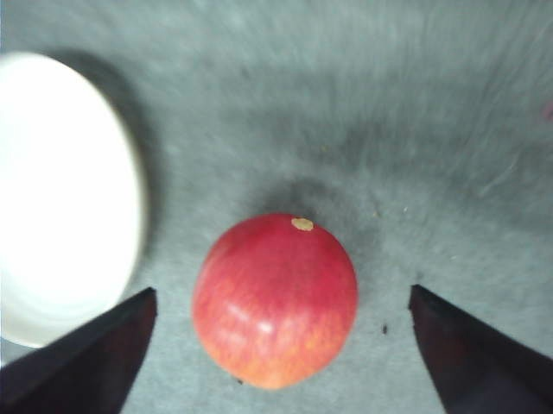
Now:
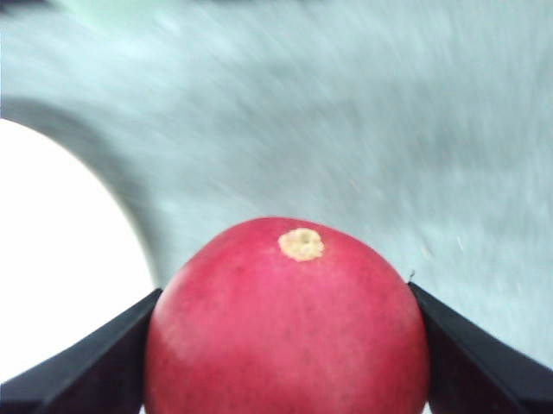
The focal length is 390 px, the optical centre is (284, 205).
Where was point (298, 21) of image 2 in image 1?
[298, 6]
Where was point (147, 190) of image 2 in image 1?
[158, 134]
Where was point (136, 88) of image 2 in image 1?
[164, 49]
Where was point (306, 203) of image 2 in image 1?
[282, 161]
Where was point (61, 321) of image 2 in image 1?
[73, 235]
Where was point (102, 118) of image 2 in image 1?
[134, 71]
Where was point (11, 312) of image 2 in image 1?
[36, 223]
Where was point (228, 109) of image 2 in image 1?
[232, 73]
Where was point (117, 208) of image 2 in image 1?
[129, 141]
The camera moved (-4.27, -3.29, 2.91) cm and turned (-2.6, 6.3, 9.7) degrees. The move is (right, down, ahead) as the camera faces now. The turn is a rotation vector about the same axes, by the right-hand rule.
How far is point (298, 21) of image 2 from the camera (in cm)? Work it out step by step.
In image 1: (298, 6)
Lens distortion: small
Without the rotation = (298, 6) rotated by (2.6, -6.3, -9.7) degrees = (219, -14)
Disparity in x = 219 - 298 = -79 px
Pixels from centre = 219 - 284 = -65 px
Depth = (focal length × move right - pixels from centre × move ahead) / disparity = (390 × (-4.27) - (-65) × 2.91) / (-79) = (-1665.3 - (-189.15)) / (-79) = -1476.15 / (-79) = 18.7 cm
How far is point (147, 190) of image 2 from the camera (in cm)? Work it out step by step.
In image 1: (158, 134)
Lens distortion: small
Without the rotation = (158, 134) rotated by (2.6, -6.3, -9.7) degrees = (95, 139)
Disparity in x = 95 - 147 = -52 px
Pixels from centre = 95 - 284 = -189 px
Depth = (focal length × move right - pixels from centre × move ahead) / disparity = (390 × (-4.27) - (-189) × 2.91) / (-52) = (-1665.3 - (-549.99)) / (-52) = -1115.31 / (-52) = 21.4 cm
